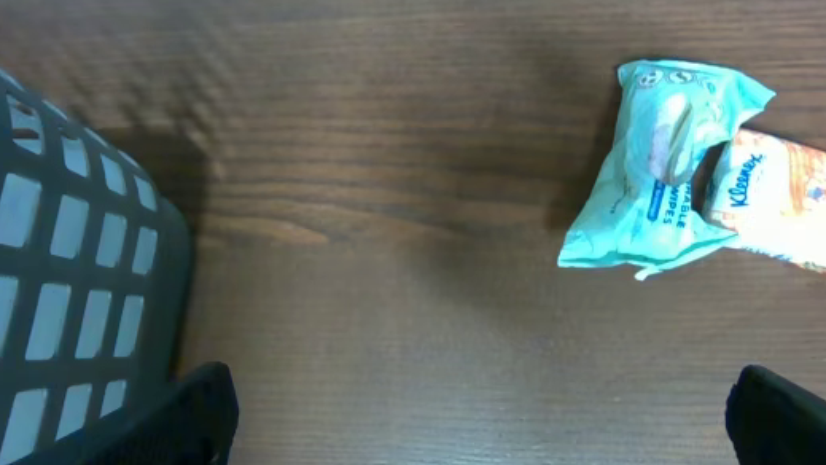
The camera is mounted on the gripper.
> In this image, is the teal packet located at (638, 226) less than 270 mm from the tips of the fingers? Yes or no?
yes
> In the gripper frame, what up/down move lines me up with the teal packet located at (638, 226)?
33 mm down
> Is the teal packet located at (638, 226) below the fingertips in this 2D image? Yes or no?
no
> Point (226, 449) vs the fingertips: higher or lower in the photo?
lower
